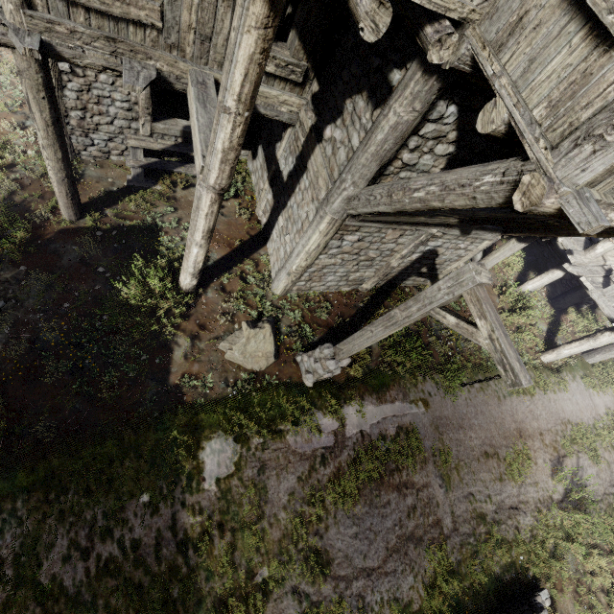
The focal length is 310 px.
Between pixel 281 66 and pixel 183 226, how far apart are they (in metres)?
4.56

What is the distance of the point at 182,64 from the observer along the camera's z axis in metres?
5.29

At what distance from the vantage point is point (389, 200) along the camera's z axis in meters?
4.44

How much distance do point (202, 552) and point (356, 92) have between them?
8221mm

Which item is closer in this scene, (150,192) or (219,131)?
(219,131)

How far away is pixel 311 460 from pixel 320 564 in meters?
1.78

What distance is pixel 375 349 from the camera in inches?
332

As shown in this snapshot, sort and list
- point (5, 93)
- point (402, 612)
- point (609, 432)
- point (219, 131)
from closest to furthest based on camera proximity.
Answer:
1. point (219, 131)
2. point (402, 612)
3. point (5, 93)
4. point (609, 432)

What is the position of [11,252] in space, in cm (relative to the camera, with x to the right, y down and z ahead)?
(-675, -124, 703)

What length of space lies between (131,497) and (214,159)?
5.85 metres

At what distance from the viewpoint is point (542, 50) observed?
2.76 m

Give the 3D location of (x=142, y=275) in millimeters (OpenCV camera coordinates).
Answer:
(-3867, -733, 7215)

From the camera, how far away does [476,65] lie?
3.42 metres

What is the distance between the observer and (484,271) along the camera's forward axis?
376cm

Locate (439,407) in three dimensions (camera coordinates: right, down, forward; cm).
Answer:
(352, 265, 812)

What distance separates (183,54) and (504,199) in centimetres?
559

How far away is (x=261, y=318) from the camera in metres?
7.79

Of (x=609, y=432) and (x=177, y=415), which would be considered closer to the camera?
(x=177, y=415)

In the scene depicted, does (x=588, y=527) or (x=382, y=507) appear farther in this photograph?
(x=588, y=527)

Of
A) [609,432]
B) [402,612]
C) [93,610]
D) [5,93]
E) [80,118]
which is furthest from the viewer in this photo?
[609,432]

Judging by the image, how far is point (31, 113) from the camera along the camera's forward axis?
5473 mm

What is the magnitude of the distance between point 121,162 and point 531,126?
1010 centimetres

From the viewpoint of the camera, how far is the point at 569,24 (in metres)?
2.58
